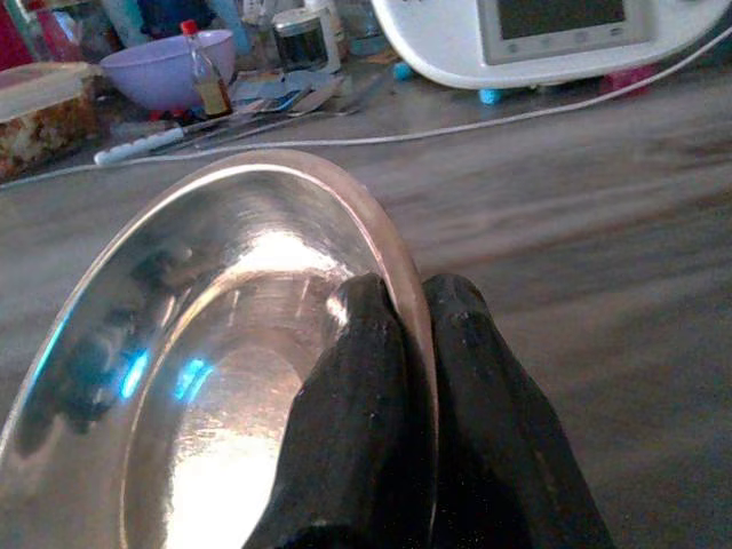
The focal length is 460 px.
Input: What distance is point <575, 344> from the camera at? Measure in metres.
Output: ~0.146 meters
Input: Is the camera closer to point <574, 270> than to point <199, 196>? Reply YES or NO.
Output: NO
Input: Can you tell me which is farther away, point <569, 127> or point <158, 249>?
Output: point <569, 127>
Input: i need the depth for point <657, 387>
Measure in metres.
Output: ~0.129 meters
